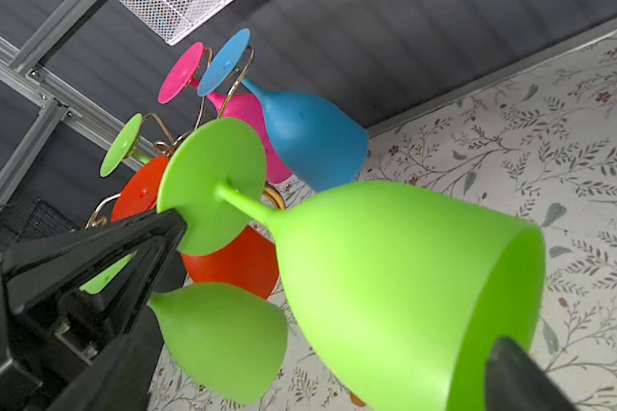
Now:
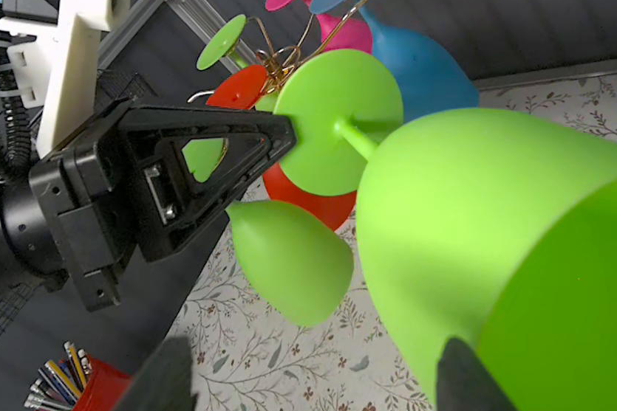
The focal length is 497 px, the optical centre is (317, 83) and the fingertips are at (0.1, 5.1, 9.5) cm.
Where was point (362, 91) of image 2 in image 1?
[232, 154]
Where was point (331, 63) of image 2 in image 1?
[202, 138]
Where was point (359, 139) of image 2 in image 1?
[243, 201]
